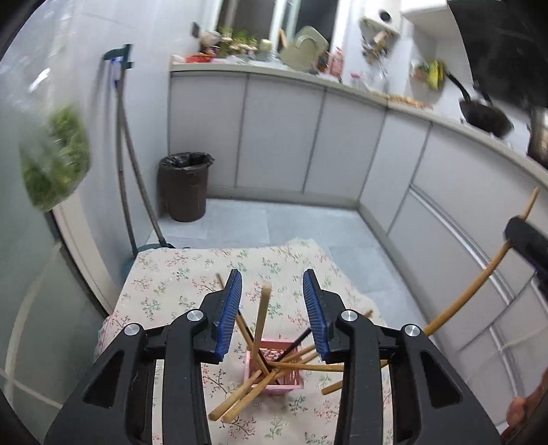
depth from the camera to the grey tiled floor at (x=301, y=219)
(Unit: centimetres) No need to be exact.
123 centimetres
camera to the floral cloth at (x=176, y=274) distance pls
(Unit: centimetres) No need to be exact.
44 centimetres
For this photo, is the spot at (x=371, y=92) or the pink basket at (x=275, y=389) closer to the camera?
The pink basket at (x=275, y=389)
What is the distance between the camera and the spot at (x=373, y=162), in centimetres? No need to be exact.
119 centimetres
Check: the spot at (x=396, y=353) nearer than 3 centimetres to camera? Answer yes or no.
No
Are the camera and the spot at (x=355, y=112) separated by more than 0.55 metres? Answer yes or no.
Yes
